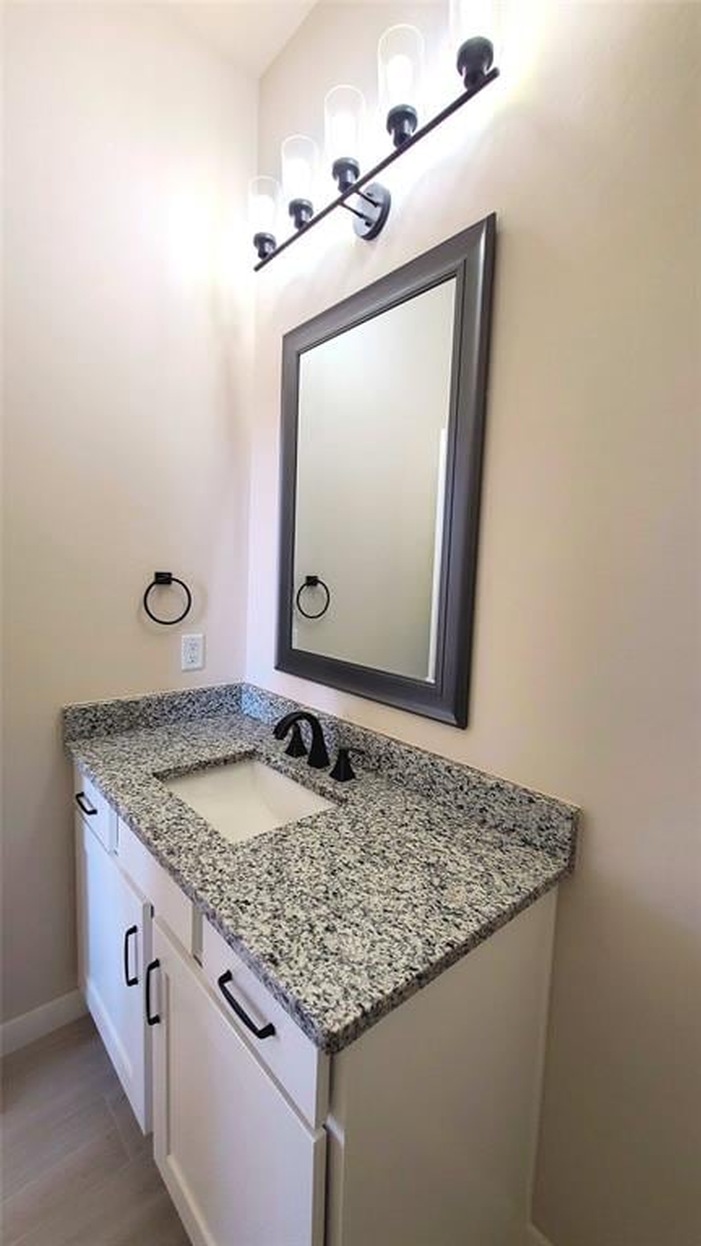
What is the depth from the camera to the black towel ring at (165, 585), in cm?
159.2
